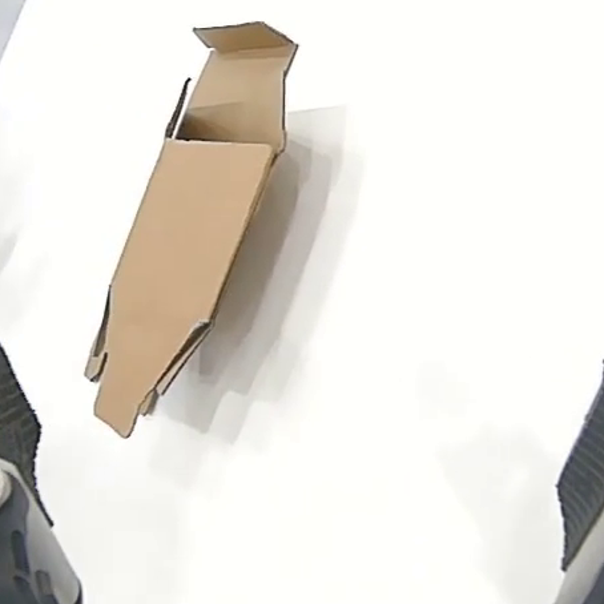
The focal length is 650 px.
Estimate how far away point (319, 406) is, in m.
0.263
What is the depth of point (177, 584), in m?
0.279
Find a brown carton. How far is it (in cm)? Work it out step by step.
Pixel: (154, 349)
Endpoints: (124, 436), (261, 24)
Apparent size = √((261 - 124)² + (436 - 24)²) = 434 px
Real size ≈ 21.2 cm
Distance from the camera = focal length · real size / apparent size = 650 · 21.2 / 434 = 31.8 cm
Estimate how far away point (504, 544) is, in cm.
19.7
